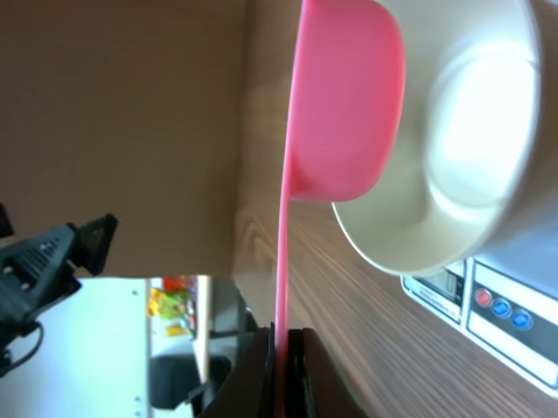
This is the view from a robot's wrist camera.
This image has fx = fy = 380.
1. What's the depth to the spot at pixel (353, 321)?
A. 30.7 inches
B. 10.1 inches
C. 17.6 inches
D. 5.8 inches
C. 17.6 inches
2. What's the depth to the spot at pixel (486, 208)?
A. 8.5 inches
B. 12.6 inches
A. 8.5 inches
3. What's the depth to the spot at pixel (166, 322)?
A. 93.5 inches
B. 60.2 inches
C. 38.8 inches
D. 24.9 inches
A. 93.5 inches
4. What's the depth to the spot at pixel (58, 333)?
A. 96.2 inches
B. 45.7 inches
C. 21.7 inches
A. 96.2 inches
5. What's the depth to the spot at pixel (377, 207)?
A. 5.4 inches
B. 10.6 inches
B. 10.6 inches
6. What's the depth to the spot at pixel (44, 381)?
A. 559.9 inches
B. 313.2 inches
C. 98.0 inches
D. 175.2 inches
C. 98.0 inches
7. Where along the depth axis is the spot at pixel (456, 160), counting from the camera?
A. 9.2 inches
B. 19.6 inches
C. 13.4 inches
A. 9.2 inches
